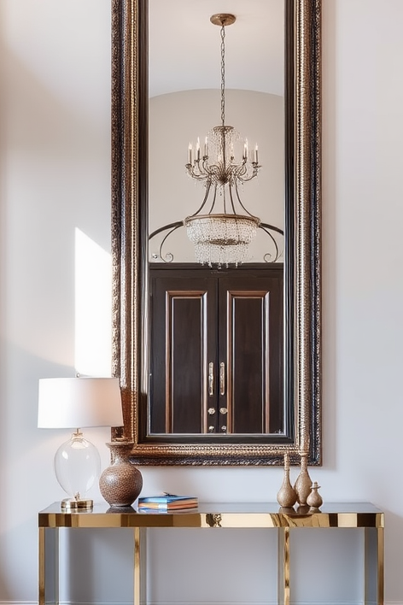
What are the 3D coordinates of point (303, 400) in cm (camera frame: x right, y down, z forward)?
(48, 46, 485)

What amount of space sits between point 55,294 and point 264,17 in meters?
1.68

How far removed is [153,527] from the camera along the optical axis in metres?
4.64

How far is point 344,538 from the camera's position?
15.8 ft

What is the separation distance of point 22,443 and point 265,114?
1946mm

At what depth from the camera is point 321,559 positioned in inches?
190

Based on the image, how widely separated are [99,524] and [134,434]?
0.55 meters

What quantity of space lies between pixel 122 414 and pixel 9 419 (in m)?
0.57

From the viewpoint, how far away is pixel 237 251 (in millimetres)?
4933

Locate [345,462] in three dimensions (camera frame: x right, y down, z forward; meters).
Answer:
(0.68, 0.76, 4.86)

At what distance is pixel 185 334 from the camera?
489cm

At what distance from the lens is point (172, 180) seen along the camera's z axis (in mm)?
4937

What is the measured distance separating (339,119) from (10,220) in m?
1.65

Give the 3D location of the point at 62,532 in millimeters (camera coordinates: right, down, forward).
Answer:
(-656, 1089, 4890)

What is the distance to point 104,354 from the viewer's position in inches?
193

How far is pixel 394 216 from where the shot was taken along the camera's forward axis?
493 centimetres

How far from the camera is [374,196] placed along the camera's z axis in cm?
494

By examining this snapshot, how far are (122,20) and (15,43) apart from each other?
53 centimetres
